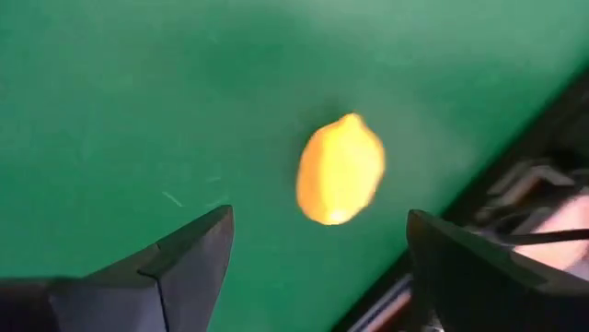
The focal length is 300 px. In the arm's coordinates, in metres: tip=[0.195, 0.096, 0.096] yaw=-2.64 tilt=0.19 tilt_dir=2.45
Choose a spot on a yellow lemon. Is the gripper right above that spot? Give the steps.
Yellow lemon: at (342, 158)
Spot straight below the gripper: (301, 115)
Error right in the picture ≈ 0.021 m
Error up in the picture ≈ -0.014 m
Picture right, in the arm's axes = (cos(yaw), sin(yaw)) = (cos(-2.64), sin(-2.64)) = (-0.877, -0.481)
Picture up, in the arm's axes = (-sin(yaw), cos(yaw)) = (0.481, -0.877)
Move = error right × picture right + error up × picture up = 0.021 × (-0.877, -0.481) + (-0.014) × (0.481, -0.877) = (-0.025, 0.002) m
Goal = tip + move = (0.195, 0.096) + (-0.025, 0.002) = (0.170, 0.098) m
Length of the move = √((-0.025)² + 0.002²) = 0.025 m
Lined up (within 0.02 m)? 0.025 ≥ 0.02, so no
